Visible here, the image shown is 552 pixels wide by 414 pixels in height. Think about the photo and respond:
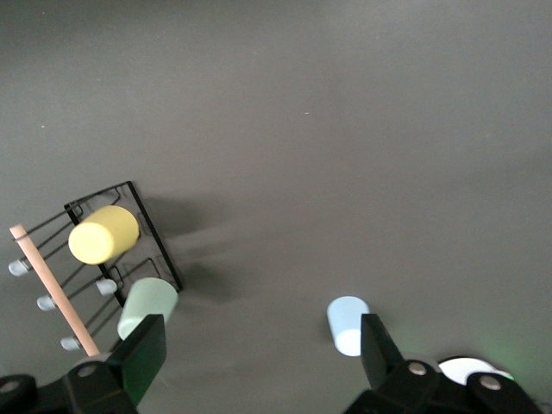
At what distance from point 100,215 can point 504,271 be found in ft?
2.210

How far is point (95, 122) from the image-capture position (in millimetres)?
538

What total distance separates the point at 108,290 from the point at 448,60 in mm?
585

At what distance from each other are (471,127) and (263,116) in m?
0.318

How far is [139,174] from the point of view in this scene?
56.4 cm

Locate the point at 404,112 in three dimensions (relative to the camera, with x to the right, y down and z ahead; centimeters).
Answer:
(19.0, -14.5, 50.3)

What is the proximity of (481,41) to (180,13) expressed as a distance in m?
0.427

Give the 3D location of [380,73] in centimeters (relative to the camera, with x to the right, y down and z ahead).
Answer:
(15.0, -19.7, 48.6)

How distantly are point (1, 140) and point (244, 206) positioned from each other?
425 mm

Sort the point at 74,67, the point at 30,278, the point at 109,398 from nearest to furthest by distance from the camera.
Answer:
the point at 109,398 → the point at 74,67 → the point at 30,278

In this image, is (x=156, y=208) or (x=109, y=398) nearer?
(x=109, y=398)

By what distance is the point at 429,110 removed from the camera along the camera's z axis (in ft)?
1.641

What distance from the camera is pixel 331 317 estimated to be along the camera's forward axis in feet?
1.993

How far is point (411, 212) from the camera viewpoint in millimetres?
559

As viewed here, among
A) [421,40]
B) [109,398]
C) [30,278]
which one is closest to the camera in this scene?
[109,398]

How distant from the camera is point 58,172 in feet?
1.875

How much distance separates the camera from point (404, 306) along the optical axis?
0.625 metres

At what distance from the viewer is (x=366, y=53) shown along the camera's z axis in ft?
1.566

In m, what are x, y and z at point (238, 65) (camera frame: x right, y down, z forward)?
(-0.059, -0.211, 0.494)

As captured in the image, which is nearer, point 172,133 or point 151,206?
point 172,133

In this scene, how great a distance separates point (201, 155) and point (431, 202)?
1.270 ft

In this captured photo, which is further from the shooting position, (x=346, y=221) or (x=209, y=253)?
(x=209, y=253)

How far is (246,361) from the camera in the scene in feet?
2.281
